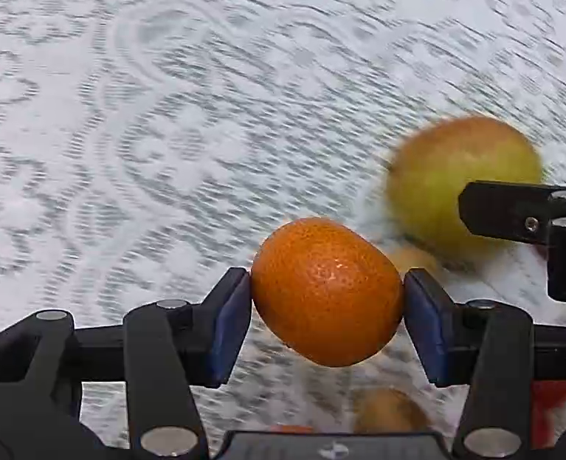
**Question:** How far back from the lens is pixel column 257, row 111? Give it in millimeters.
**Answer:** 274 mm

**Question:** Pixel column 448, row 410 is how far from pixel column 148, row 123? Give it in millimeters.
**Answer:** 186 mm

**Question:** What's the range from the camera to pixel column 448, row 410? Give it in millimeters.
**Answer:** 208 mm

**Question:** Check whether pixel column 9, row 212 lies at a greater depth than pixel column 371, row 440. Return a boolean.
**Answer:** true

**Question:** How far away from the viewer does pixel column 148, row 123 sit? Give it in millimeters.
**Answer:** 255 mm

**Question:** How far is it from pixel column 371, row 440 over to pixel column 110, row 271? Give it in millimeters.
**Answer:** 169 mm

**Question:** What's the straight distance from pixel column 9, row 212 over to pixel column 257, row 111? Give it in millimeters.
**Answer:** 131 mm

